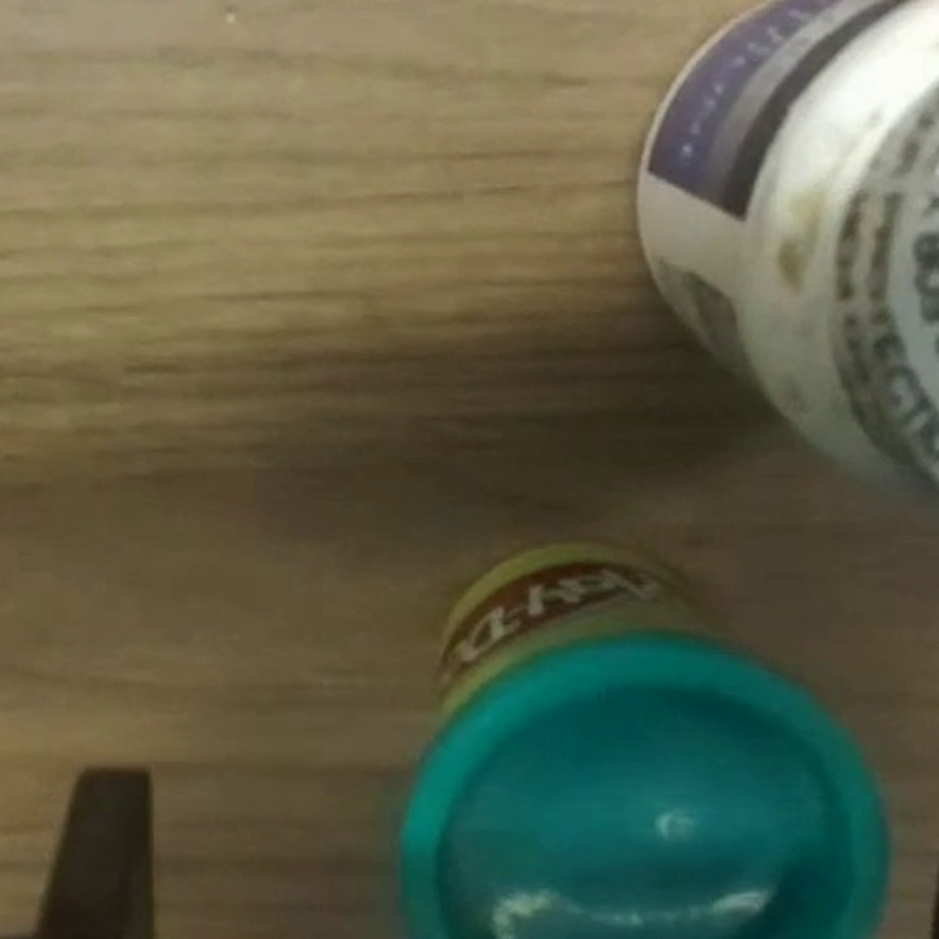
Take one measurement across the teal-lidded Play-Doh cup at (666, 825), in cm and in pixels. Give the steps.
Real span ≈ 5.0 cm
Edge pixels: (416, 770), (888, 875)
Span in the image = √((888 − 416)² + (875 − 770)²) = 484 px
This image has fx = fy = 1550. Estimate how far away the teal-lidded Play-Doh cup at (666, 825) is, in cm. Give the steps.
Distance = focal length × real span / span in the image = 1550 × 5.0 / 484 = 16.0 cm
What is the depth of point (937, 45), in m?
0.121
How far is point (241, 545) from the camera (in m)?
0.208
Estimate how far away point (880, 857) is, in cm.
16.0
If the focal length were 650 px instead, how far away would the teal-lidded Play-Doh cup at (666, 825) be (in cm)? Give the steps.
Distance = focal length × real span / span in the image = 650 × 5.0 / 484 = 6.7 cm
